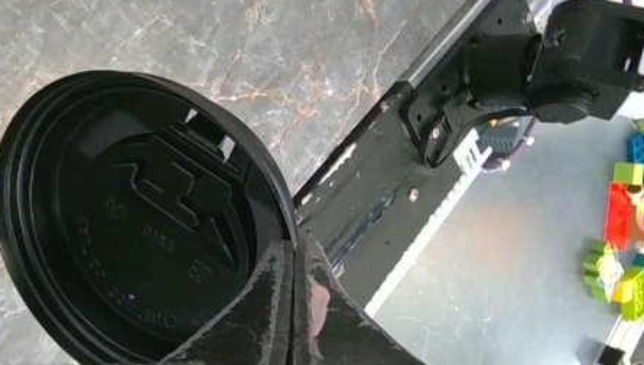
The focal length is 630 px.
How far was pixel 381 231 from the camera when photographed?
0.514 metres

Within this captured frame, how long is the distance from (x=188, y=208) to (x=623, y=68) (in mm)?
393

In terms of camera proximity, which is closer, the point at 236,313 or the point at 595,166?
the point at 236,313

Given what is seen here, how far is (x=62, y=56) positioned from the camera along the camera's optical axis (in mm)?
333

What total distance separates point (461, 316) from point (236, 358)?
1.828ft

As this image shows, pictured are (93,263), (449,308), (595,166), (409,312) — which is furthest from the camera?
(595,166)

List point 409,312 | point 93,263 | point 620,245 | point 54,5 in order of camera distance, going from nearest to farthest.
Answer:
point 93,263, point 54,5, point 409,312, point 620,245

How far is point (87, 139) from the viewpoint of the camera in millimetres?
162

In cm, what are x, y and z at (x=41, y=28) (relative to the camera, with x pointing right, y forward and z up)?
(-14.9, 32.4, 8.2)

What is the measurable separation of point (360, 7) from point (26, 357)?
1.077ft

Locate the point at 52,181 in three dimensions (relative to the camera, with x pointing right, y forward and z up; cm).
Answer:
(-7.4, 16.8, 0.0)

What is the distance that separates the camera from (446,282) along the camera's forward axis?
1.913 feet

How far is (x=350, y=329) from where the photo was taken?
0.292 ft

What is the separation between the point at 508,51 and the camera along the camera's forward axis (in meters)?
0.518

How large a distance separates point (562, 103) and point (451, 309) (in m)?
0.225

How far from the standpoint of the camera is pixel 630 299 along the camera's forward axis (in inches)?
31.65

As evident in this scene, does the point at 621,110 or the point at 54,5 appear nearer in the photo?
the point at 54,5

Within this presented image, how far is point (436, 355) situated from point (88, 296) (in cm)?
46.5

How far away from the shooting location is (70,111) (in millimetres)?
155

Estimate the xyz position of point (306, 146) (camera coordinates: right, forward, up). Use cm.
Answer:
(-1.1, 45.6, 2.7)

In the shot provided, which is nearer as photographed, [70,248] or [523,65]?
[70,248]

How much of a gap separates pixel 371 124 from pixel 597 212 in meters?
0.411

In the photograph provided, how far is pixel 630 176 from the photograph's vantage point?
2.570ft
